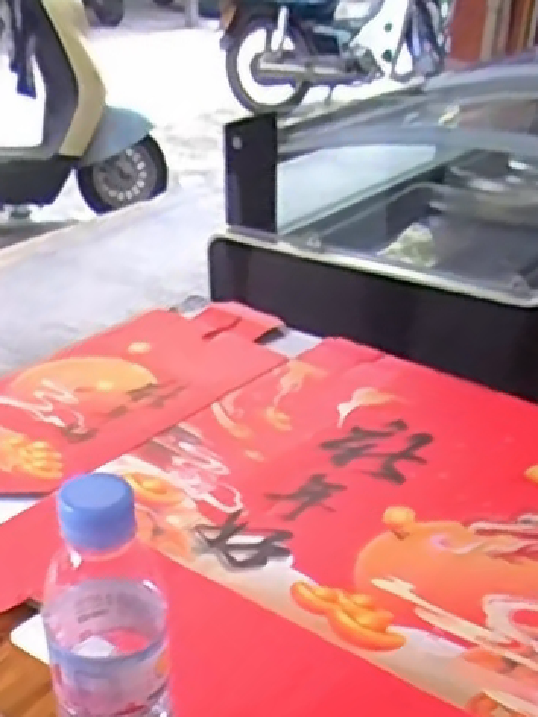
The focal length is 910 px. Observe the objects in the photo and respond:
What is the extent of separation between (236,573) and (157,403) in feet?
0.841

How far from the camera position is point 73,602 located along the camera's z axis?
443 millimetres

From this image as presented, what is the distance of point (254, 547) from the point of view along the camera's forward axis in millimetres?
637

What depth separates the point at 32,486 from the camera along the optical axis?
70.1 cm

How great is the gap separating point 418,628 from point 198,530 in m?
0.180

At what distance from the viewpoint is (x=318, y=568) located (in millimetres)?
615

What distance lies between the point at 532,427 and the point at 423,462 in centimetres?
11.8

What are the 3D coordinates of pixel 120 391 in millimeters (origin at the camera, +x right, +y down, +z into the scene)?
(-138, 34, 862)

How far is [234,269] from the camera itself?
2.027 metres

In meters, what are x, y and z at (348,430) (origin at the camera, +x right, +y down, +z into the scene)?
(0.069, 0.065, 0.798)

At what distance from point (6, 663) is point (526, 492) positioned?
1.376 ft

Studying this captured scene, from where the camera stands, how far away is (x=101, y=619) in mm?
445

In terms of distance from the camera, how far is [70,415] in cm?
80.7

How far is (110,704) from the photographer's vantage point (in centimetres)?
39.7

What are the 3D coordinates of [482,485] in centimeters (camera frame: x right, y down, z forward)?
(17.2, 10.4, 73.1)

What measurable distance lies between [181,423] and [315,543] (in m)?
0.204

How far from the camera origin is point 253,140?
171.5cm
